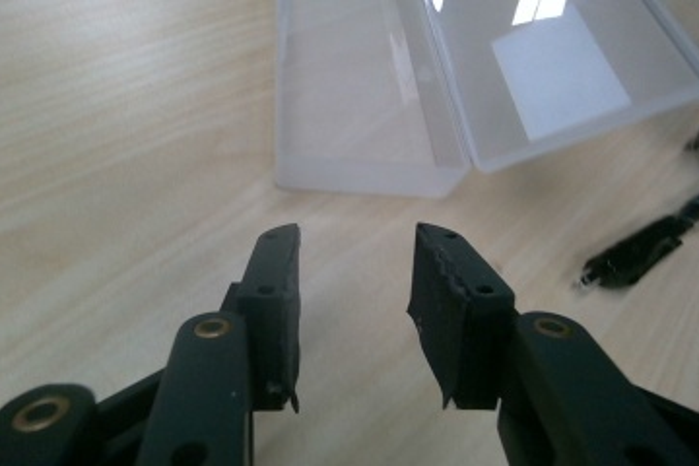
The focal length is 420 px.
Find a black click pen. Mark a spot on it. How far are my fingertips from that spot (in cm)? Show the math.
Where the fingertips would meet: pixel (352, 261), depth ≈ 11.4 cm
Black click pen: pixel (614, 268), depth ≈ 16.0 cm
Ahead = object depth - fingertip depth = 16.0 - 11.4 = 4.6 cm
Right of the fingertips ≈ 10.4 cm
Down from the fingertips ≈ 0.6 cm
Total distance = √(ahead² + right² + down²) = √(4.6² + 10.4² + 0.6²) = 11.4 cm
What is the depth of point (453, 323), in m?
0.079
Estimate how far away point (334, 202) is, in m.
0.159
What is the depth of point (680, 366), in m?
0.151
